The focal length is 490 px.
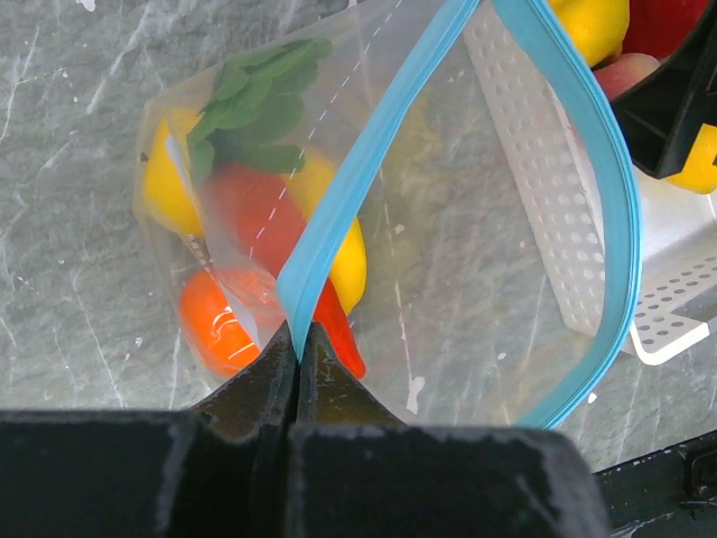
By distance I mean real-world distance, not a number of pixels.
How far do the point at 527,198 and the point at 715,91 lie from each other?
148 mm

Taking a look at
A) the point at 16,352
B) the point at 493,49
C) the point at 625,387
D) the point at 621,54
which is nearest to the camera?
the point at 16,352

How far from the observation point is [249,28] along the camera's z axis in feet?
1.079

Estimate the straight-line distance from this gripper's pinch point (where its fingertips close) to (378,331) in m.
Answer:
0.233

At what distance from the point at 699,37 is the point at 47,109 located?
14.82 inches

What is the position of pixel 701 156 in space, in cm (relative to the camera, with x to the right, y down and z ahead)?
(27.2, -8.9, 40.0)

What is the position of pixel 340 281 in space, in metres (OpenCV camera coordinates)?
(-0.012, 0.008, 0.304)

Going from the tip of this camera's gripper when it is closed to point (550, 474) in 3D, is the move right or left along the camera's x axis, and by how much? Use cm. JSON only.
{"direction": "right", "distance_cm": 2.9}

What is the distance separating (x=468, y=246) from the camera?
397mm

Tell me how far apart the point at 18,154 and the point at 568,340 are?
17.56 inches

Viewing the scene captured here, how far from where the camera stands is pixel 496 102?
37.5 centimetres

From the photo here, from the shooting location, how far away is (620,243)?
175 mm

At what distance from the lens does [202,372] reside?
0.336m

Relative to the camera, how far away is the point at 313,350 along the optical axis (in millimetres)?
113

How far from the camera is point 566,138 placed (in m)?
0.325

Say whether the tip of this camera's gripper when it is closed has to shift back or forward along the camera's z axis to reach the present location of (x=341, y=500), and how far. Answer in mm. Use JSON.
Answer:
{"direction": "back", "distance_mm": 118}

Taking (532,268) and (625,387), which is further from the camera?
(625,387)

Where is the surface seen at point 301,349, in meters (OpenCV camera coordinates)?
(-0.014, 0.019, 0.116)

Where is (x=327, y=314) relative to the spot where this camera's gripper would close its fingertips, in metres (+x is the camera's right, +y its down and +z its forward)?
(-0.002, 0.008, 0.129)

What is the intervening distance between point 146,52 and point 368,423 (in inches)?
12.58

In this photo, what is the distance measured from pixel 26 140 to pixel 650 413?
565 mm

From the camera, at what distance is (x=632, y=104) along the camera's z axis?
0.313 m

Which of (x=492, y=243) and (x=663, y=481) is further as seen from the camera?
(x=663, y=481)

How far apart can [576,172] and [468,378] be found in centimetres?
18.1

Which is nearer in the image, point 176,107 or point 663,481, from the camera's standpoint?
point 176,107

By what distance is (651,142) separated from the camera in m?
0.307

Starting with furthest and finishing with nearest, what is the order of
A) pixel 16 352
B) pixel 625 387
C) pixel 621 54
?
pixel 625 387 → pixel 621 54 → pixel 16 352
